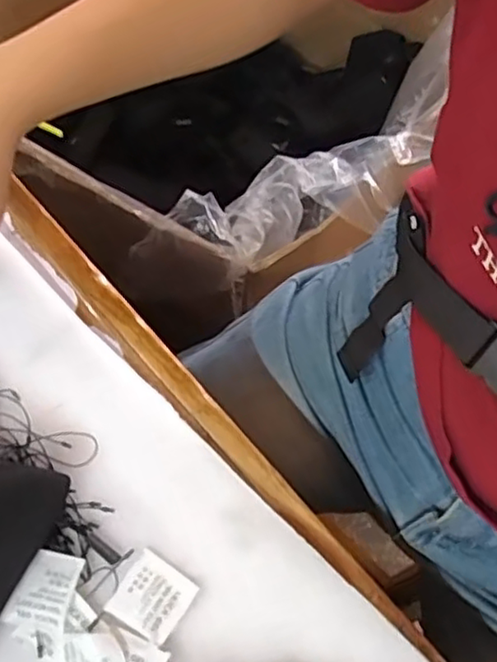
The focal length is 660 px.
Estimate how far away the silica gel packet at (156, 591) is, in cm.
37.9
